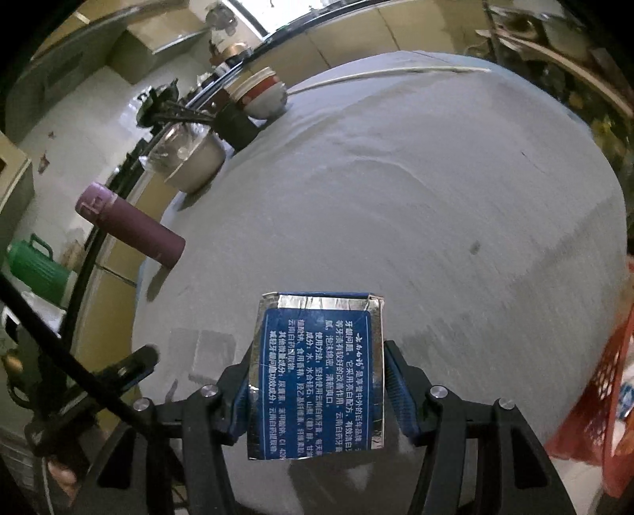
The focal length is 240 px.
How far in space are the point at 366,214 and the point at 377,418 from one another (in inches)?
6.67

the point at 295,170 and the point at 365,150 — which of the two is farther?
the point at 295,170

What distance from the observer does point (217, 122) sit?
0.408 m

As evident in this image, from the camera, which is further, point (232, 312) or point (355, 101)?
point (355, 101)

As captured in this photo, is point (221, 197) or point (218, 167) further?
point (218, 167)

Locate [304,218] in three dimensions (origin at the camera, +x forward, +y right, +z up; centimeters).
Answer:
(24.8, -1.7, 6.4)

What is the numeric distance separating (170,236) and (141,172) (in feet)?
1.491

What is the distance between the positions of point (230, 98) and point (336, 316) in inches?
21.63

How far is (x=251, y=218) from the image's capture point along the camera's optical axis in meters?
0.302

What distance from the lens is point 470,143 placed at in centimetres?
17.9

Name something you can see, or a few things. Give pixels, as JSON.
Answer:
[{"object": "orange-red basket", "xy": [594, 396]}, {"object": "faint clear tray", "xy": [209, 352]}, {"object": "green jug", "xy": [35, 269]}]

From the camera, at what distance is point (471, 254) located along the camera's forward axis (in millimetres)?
145

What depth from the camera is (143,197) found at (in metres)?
0.585

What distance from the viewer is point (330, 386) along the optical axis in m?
0.085

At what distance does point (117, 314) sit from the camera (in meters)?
0.499

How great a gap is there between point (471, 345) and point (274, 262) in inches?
7.54

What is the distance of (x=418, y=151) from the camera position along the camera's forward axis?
0.682 ft

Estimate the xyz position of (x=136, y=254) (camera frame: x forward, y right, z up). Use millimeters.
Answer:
(570, -543, 74)
